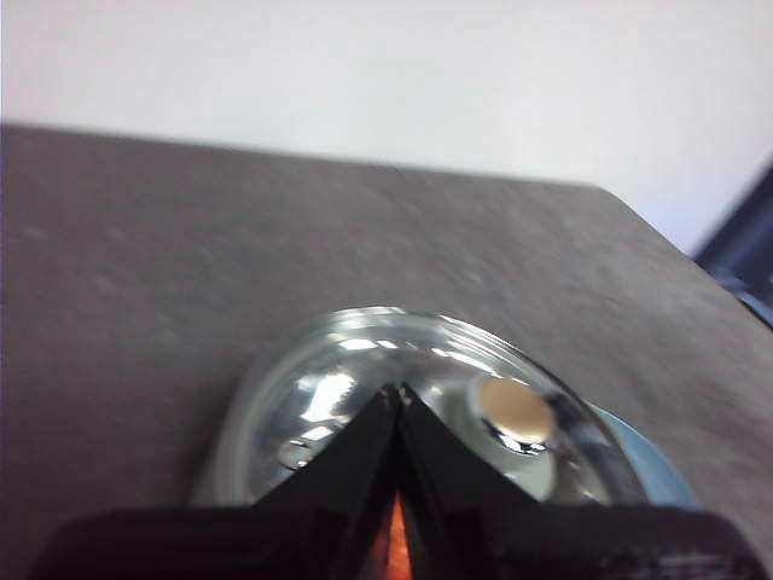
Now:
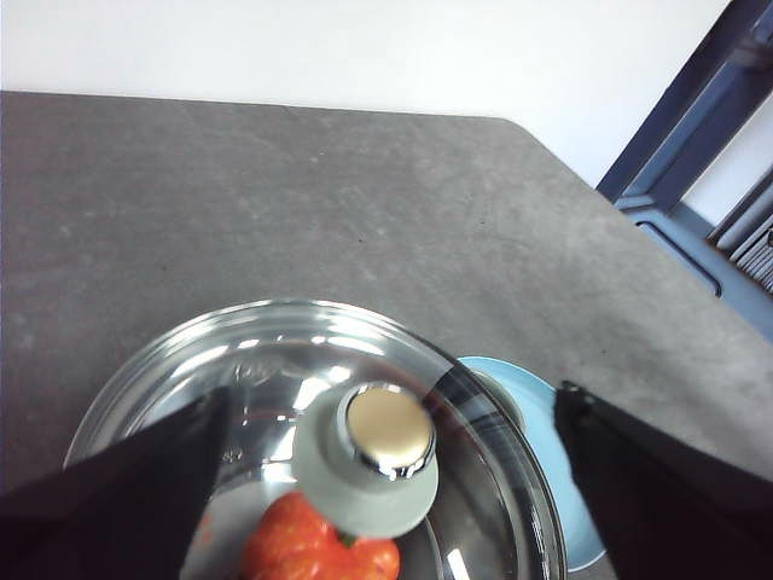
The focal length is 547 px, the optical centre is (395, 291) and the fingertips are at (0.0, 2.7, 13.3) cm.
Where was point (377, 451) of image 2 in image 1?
[504, 427]
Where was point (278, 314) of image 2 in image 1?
[405, 323]
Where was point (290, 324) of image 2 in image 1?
[416, 334]
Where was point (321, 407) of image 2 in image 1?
[449, 394]
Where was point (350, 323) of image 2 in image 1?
[467, 341]
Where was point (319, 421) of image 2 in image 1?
[448, 404]
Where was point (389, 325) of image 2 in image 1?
[501, 346]
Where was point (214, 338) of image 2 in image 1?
[356, 333]
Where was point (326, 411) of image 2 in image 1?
[454, 395]
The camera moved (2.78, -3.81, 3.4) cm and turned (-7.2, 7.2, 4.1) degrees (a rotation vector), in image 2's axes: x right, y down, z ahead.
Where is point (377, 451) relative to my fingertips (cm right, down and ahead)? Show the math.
Same point in image 1: (504, 427)
Lens distortion: small
Without the rotation = (504, 427) rotated by (7.2, -7.2, -4.1) degrees = (439, 349)
Parallax in y = 349 − 451 = -102 px
Pixels from centre = 349 − 291 = 58 px
Depth = (focal length × move down − pixels from centre × move ahead) / parallax = (547 × (-3.81) − 58 × 3.4) / (-102) = (-2084.07 − 197.2) / (-102) = -2281.27 / (-102) = 22.4 cm
Right of the camera = (x − centre x) × depth / focal length = (377 − 395) × 22.4 / 547 = -0.7 cm
Down from the camera = (y − centre y) × depth / focal length = (451 − 291) × 22.4 / 547 = 6.6 cm
Offset = (right, down, depth) − fingertips = (-0.7, 6.6, 22.4) − (0.0, 2.7, 13.3) = (-0.7, 3.9, 9.1) cm
Between the fingers? no
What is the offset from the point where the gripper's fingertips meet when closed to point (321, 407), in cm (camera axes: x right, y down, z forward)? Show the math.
Same point in image 1: (449, 394)
Lens distortion: small
Without the rotation = (449, 394) rotated by (7.2, -7.2, -4.1) degrees = (384, 322)
Parallax in y = 322 − 407 = -85 px
Pixels from centre = 322 − 291 = 31 px
Depth = (focal length × move down − pixels from centre × move ahead) / parallax = (547 × (-3.81) − 31 × 3.4) / (-85) = (-2084.07 − 105.4) / (-85) = -2189.47 / (-85) = 25.8 cm
Right of the camera = (x − centre x) × depth / focal length = (321 − 395) × 25.8 / 547 = -3.5 cm
Down from the camera = (y − centre y) × depth / focal length = (407 − 291) × 25.8 / 547 = 5.5 cm
Offset = (right, down, depth) − fingertips = (-3.5, 5.5, 25.8) − (0.0, 2.7, 13.3) = (-3.5, 2.8, 12.5) cm
Between the fingers? no
